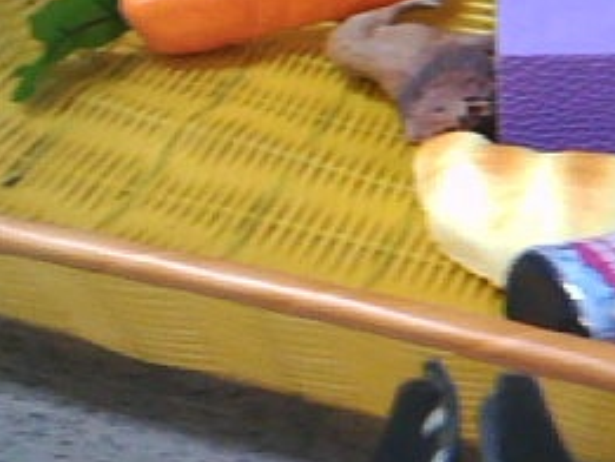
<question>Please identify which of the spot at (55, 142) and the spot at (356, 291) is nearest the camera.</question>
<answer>the spot at (356, 291)</answer>
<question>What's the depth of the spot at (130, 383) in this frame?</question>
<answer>~35 cm</answer>
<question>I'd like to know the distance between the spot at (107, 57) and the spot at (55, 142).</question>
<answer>~7 cm</answer>
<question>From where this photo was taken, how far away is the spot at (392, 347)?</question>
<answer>~27 cm</answer>
